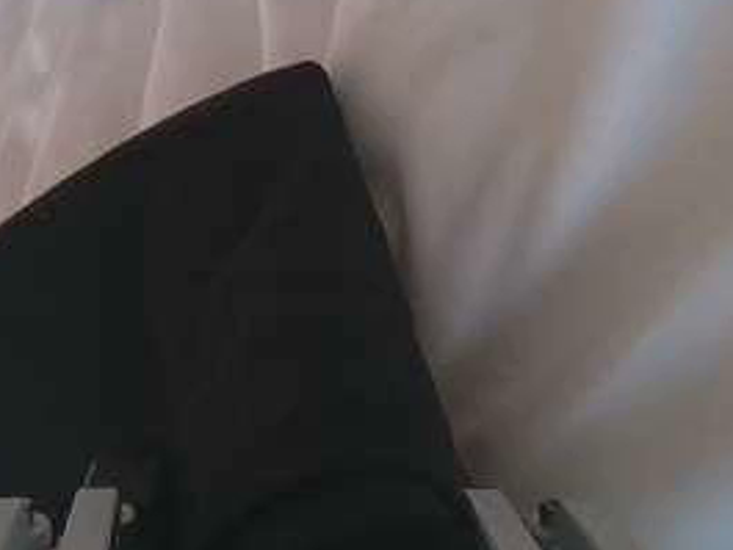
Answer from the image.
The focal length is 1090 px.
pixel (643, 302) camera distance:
20 centimeters.
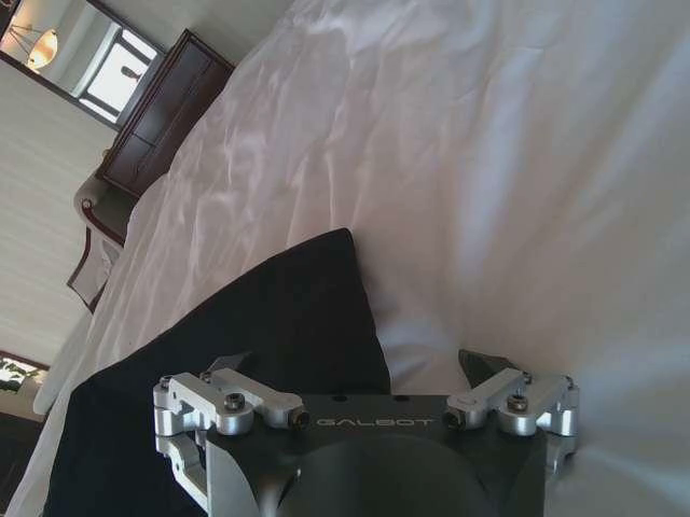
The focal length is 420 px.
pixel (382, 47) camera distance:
45 centimeters.
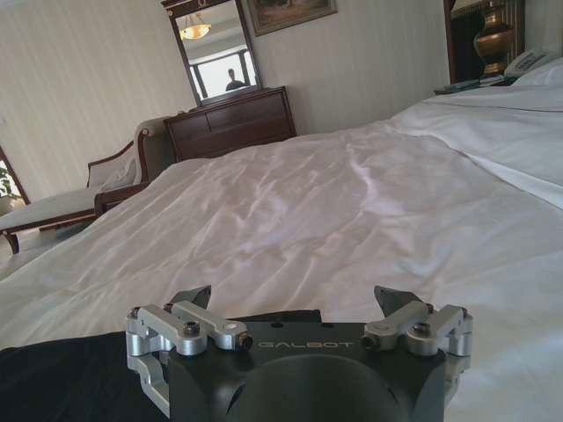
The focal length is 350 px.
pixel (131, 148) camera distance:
364 centimeters.
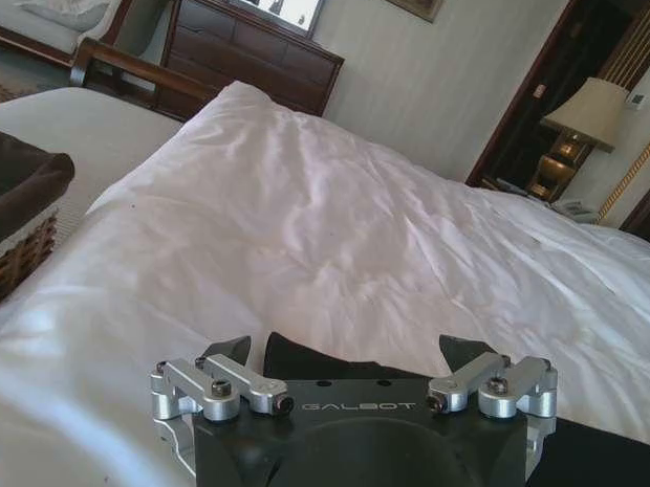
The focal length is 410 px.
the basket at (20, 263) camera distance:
36 centimeters.
